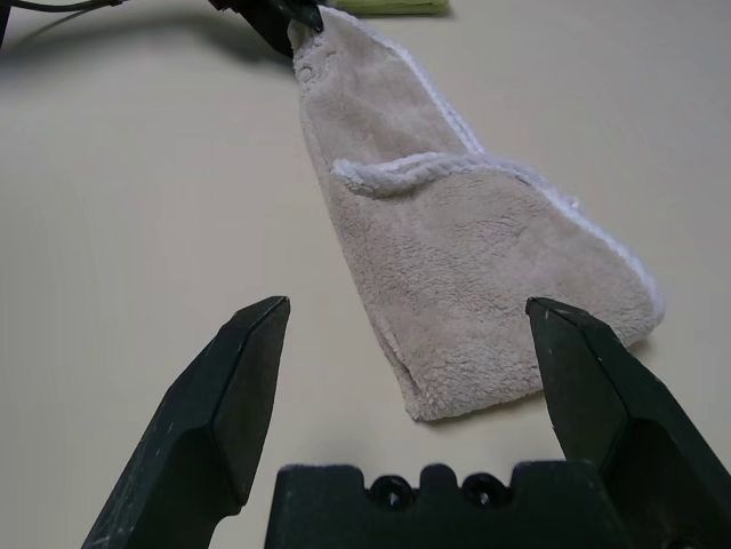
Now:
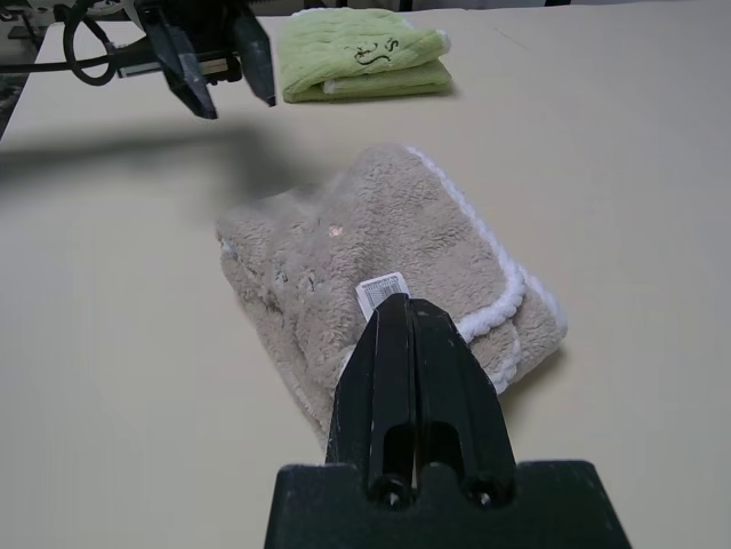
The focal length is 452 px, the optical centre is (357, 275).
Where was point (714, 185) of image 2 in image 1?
[695, 116]
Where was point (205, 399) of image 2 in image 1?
[231, 271]
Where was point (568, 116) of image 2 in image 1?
[565, 43]
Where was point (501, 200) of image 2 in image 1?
[498, 118]
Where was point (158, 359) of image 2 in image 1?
[185, 238]
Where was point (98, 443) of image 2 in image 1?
[139, 302]
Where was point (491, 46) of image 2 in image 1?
out of view
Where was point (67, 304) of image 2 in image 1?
[95, 189]
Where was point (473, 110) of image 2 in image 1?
[474, 32]
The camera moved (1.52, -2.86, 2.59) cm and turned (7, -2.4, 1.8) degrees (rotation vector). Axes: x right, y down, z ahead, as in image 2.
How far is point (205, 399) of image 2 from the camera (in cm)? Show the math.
Same point in image 1: (231, 271)
Lens distortion: small
Without the rotation = (231, 271) rotated by (-7, 2.4, -1.8) degrees = (251, 330)
Shift in y = 330 - 399 = -69 px
Pixels from centre = 330 - 275 = 55 px
Depth = (focal length · move down - pixels from centre · move ahead) / shift = (452 · (-2.86) - 55 · 2.59) / (-69) = (-1292.72 - 142.45) / (-69) = -1435.17 / (-69) = 20.8 cm
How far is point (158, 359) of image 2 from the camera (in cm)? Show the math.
Same point in image 1: (185, 238)
Lens distortion: small
Without the rotation = (185, 238) rotated by (-7, 2.4, -1.8) degrees = (206, 298)
Shift in y = 298 - 359 = -61 px
Pixels from centre = 298 - 275 = 23 px
Depth = (focal length · move down - pixels from centre · move ahead) / shift = (452 · (-2.86) - 23 · 2.59) / (-61) = (-1292.72 - 59.57) / (-61) = -1352.29 / (-61) = 22.2 cm
